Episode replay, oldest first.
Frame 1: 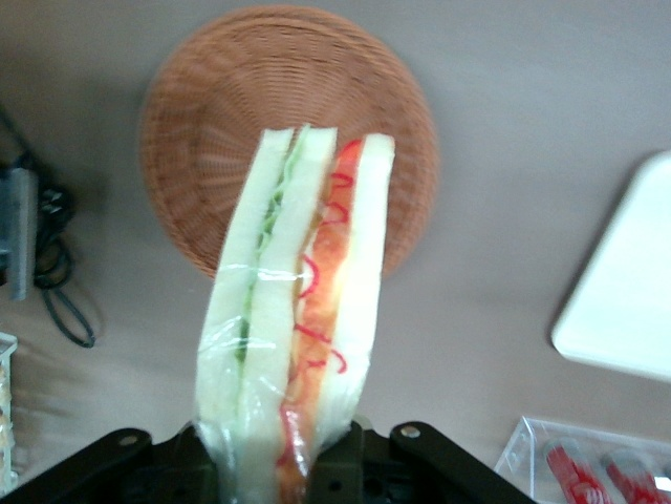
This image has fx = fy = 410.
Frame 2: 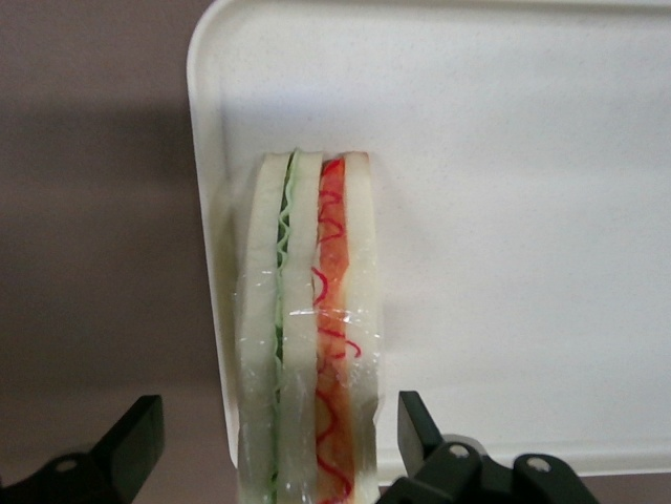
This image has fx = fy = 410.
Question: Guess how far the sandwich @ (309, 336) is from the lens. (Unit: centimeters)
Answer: around 13.8 cm

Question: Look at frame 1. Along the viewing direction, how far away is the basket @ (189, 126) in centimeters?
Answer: around 42.4 cm

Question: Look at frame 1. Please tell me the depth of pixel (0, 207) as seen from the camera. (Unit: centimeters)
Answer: around 41.8 cm

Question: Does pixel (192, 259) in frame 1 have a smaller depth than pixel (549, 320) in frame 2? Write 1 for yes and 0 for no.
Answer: 0

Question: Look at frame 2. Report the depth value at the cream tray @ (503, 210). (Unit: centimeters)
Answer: around 20.4 cm

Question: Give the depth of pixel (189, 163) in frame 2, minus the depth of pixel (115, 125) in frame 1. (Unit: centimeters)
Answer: -25.6 cm

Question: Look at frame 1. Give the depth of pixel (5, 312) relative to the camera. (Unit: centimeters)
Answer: around 55.1 cm

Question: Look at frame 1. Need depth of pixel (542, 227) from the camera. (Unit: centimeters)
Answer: around 46.4 cm

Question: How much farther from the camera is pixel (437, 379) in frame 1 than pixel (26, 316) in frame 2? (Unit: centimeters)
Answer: 35.2 cm

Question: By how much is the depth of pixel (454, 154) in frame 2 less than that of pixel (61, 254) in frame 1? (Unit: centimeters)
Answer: 31.1 cm

